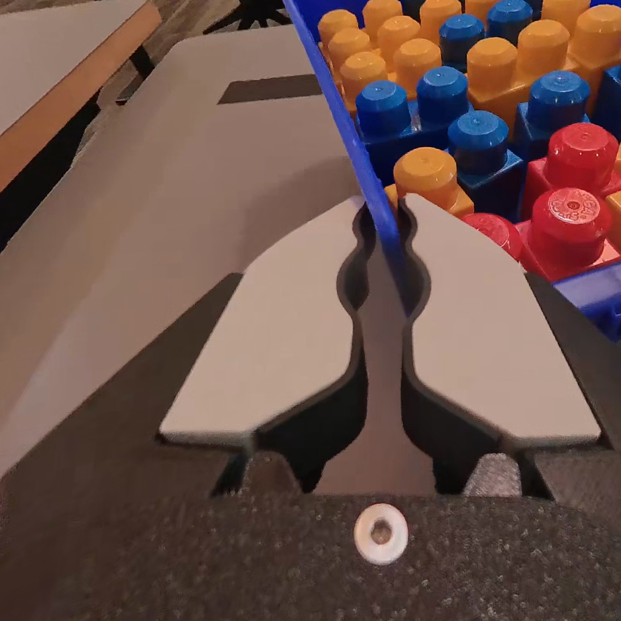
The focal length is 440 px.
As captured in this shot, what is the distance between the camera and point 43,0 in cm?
355.0

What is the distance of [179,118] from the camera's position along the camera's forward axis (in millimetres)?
482

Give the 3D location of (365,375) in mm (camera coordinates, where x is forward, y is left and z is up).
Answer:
(82, -11, -11)

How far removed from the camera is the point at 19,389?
0.33 metres

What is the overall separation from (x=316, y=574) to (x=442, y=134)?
0.653ft

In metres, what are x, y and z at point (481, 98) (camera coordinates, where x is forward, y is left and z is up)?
(0.210, -0.093, 0.116)

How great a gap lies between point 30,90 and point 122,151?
9.8 cm

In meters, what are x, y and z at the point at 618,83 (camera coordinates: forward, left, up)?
(0.183, -0.157, 0.115)

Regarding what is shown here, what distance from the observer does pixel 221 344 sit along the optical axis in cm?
8.3

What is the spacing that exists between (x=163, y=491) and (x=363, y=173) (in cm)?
9.7

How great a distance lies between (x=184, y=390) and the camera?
77mm

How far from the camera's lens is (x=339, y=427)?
77mm

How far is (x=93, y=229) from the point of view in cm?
40.4

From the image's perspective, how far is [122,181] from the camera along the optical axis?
435 mm

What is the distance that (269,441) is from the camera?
0.229ft
